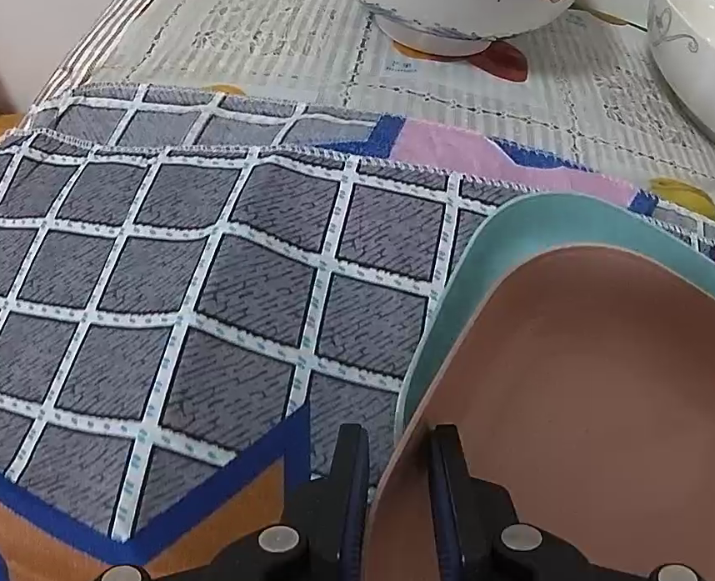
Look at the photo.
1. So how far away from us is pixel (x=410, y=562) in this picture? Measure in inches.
4.4
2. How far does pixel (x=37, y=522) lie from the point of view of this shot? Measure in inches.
4.6
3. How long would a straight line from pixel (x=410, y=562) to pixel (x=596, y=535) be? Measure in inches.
2.3
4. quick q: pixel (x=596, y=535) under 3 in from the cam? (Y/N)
N
